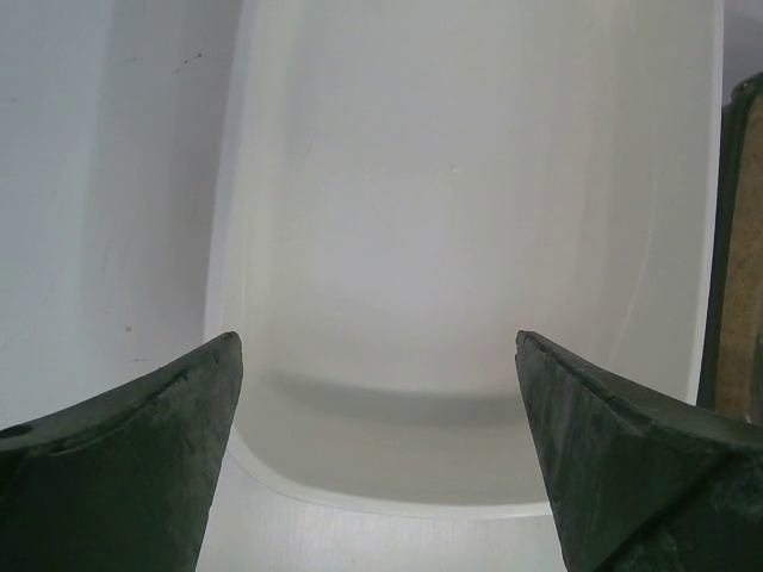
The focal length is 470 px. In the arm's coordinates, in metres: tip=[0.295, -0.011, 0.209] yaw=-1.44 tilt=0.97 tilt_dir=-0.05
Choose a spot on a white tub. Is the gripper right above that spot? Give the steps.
White tub: at (454, 173)
Spot straight below the gripper: (313, 330)
Error right in the image: about 0.110 m
Error up in the image: about 0.124 m
Image right, in the arm's axes = (cos(yaw), sin(yaw)) = (cos(-1.44), sin(-1.44)) = (0.130, -0.991)
Image up, in the arm's axes = (-sin(yaw), cos(yaw)) = (0.991, 0.130)
Move = error right * image right + error up * image up = 0.110 * (0.130, -0.991) + 0.124 * (0.991, 0.130) = (0.137, -0.093) m
Goal = tip + move = (0.295, -0.011) + (0.137, -0.093) = (0.432, -0.104) m
Distance to move = sqrt(0.137^2 + (-0.093)^2) = 0.166 m
Lined up (within 0.02 m)? 0.166 >= 0.02, so no
